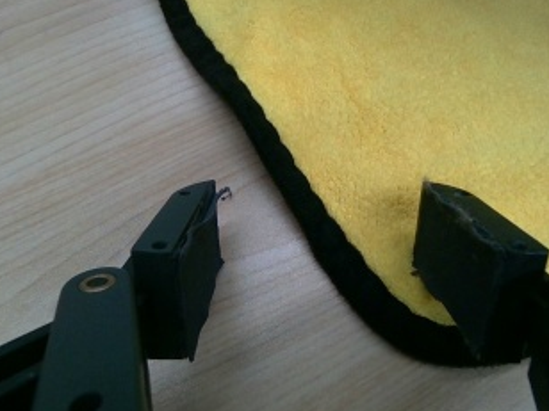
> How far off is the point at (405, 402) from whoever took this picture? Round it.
9cm
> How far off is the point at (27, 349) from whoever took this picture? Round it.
6cm
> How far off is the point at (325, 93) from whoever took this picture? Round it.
12cm
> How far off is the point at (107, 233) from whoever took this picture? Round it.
11cm
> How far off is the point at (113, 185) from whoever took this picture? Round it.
12cm
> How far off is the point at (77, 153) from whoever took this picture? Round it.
12cm
